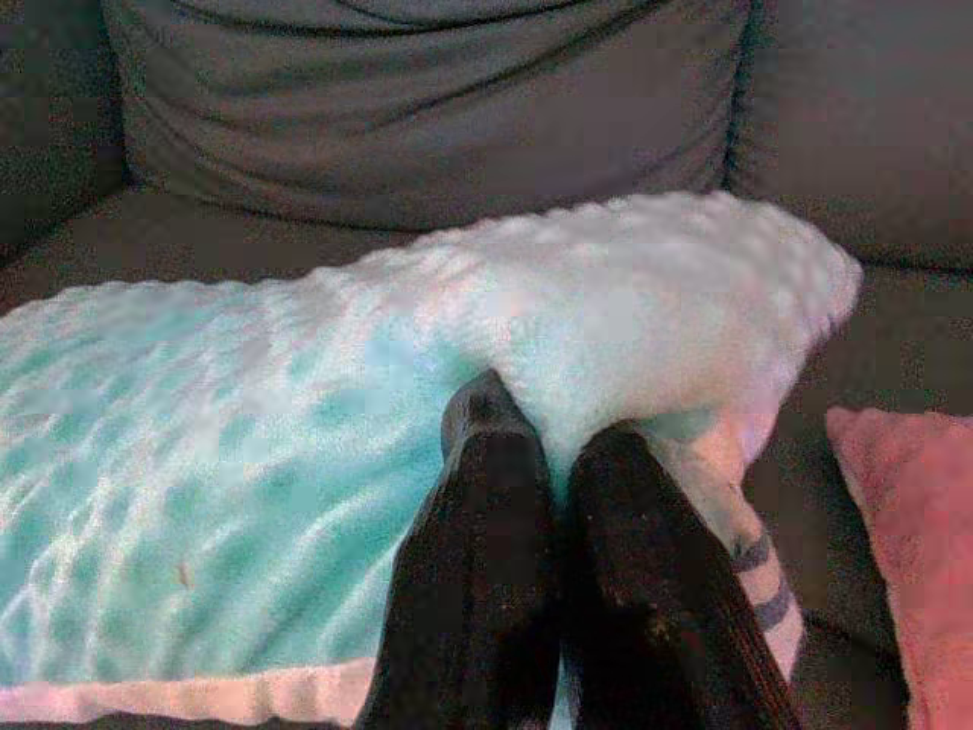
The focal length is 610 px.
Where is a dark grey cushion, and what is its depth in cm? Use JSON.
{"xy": [383, 114], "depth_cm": 42.4}
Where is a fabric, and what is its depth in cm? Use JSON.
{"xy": [198, 429], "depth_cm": 12.5}
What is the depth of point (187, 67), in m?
0.433
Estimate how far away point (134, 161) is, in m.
0.487
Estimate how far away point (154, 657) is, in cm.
11.6
